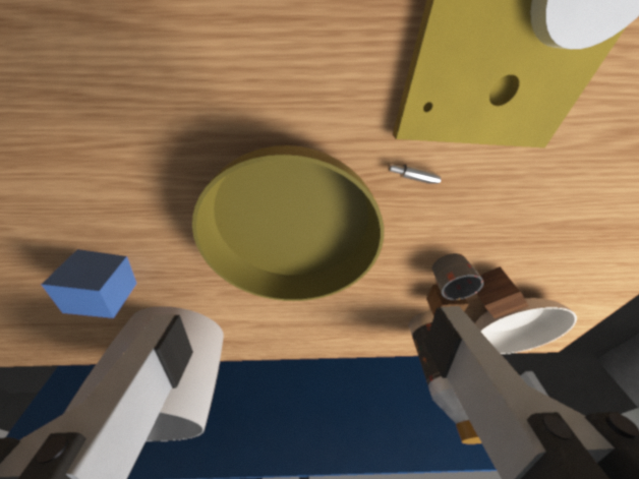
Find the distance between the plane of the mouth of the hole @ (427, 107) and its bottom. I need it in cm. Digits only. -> 0.4
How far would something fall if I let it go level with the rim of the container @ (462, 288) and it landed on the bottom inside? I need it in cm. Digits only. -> 2.6
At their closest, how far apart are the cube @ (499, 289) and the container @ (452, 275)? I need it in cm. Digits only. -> 2.1
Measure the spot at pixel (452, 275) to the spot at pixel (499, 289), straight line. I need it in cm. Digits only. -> 6.1
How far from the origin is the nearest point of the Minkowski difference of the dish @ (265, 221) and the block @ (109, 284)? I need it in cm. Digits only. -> 9.1
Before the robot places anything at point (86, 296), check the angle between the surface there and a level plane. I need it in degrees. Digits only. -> 0
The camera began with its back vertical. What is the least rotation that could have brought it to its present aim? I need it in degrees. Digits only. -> 49
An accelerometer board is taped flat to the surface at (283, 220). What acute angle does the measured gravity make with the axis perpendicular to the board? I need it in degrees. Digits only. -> 0
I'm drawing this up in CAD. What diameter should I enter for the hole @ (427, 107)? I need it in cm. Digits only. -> 0.5
